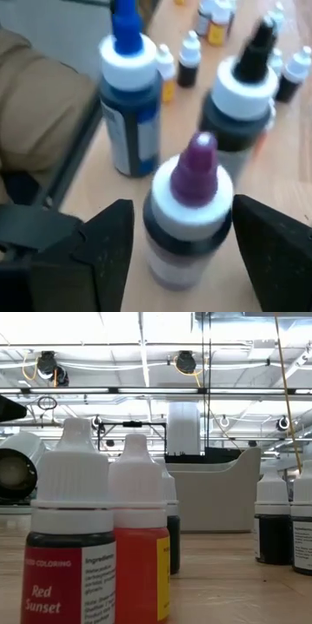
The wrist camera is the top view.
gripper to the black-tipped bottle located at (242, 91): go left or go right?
right
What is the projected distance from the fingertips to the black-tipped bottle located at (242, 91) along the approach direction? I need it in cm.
approximately 2.7 cm
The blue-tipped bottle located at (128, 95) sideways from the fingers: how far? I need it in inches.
1.0 in left
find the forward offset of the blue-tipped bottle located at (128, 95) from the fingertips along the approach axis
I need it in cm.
approximately 4.7 cm
